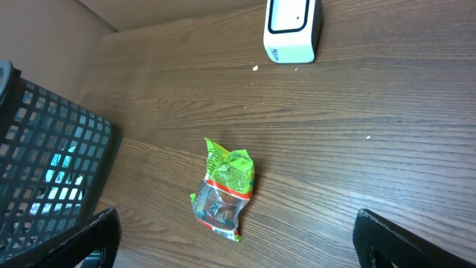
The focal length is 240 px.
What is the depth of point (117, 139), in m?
0.670
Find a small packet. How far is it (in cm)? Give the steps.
Location: (222, 196)
Edge pixels: (212, 229), (232, 151)
Size in the image = sqrt((232 - 212)**2 + (229 - 151)**2) = 81 px
Physical size ~ 13.7 cm
Depth = focal length * physical size / size in the image = 240 * 13.7 / 81 = 40.6 cm
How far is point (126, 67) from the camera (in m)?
0.785
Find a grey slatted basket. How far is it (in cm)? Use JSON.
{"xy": [60, 141], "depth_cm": 53.8}
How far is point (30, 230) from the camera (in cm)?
51.1
